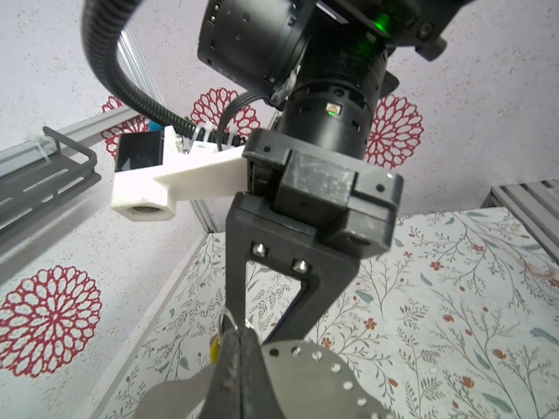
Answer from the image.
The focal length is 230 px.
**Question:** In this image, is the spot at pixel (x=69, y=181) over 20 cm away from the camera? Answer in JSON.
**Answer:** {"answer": true}

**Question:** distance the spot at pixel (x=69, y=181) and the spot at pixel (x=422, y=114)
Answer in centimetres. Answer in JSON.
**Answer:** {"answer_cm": 67.0}

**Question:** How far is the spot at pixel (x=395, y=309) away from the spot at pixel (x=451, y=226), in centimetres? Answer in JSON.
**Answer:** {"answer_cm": 22.6}

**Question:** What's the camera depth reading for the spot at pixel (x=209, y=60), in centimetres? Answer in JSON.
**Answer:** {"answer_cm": 14.6}

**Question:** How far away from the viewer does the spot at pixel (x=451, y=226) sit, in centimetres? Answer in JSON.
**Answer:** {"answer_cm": 53.8}

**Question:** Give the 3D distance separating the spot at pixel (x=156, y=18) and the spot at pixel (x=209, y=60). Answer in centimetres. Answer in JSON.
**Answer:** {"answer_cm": 55.3}

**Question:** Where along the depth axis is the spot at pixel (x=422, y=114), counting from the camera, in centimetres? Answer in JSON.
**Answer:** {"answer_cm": 54.4}

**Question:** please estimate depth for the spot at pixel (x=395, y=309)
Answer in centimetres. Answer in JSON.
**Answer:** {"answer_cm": 42.3}

